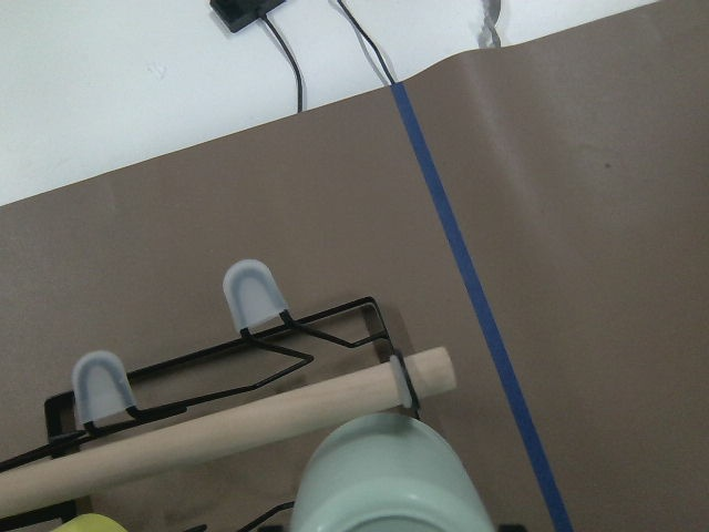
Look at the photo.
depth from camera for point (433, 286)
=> Somewhere near 354 mm.
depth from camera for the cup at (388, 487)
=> Somewhere near 133 mm.
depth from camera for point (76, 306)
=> Somewhere near 373 mm.
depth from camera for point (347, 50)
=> Somewhere near 532 mm.
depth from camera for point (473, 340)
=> Somewhere near 341 mm.
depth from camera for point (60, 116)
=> Somewhere near 537 mm.
